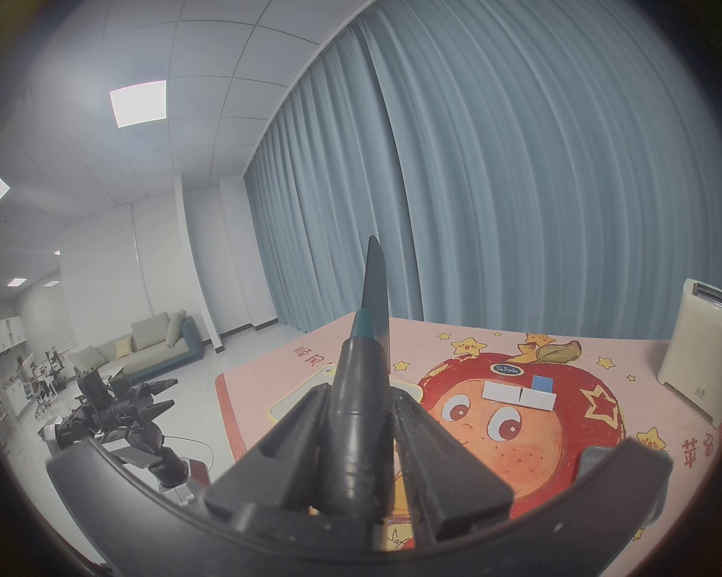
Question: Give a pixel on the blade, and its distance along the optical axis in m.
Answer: (373, 294), 0.12 metres

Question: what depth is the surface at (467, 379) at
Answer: The surface at (467, 379) has a depth from the camera of 0.31 metres.

